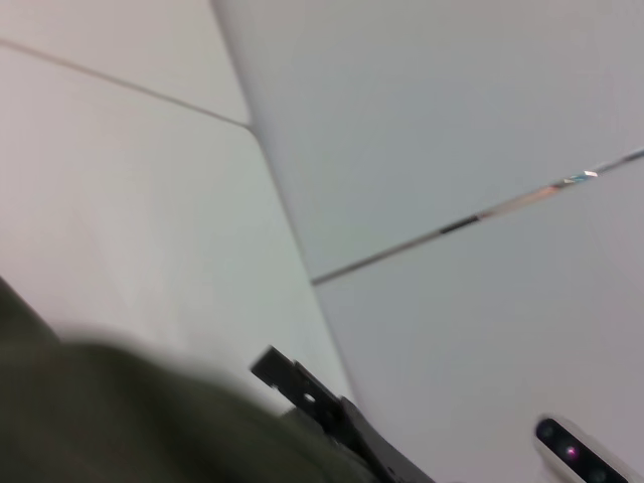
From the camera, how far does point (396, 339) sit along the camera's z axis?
641 millimetres

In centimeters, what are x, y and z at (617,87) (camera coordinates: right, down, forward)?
(26.9, -14.1, 55.2)

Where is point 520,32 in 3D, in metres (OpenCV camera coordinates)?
(0.191, -0.198, 0.577)

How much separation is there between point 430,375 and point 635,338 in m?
0.193

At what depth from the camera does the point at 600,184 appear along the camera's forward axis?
563 mm

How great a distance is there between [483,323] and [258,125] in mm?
321

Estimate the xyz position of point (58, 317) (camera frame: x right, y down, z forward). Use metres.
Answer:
(-0.132, 0.038, 0.318)

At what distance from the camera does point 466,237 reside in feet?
1.993

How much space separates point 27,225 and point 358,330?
1.306ft

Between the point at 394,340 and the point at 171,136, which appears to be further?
the point at 394,340

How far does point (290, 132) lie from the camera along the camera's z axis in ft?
2.194

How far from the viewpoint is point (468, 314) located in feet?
2.009

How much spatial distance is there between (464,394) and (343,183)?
0.250 m

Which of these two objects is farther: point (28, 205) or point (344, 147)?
point (344, 147)

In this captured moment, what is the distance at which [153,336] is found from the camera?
1.259 feet

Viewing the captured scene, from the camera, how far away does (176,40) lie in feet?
1.933

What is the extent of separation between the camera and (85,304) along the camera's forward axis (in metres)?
0.339

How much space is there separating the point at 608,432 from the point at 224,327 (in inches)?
14.93

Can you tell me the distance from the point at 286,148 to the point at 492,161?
21.9 centimetres

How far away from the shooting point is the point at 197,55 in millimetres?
623

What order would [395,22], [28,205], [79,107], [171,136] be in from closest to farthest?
1. [28,205]
2. [79,107]
3. [171,136]
4. [395,22]

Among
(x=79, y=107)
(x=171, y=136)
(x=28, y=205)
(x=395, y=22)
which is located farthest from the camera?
(x=395, y=22)

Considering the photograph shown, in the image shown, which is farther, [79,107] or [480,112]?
[480,112]
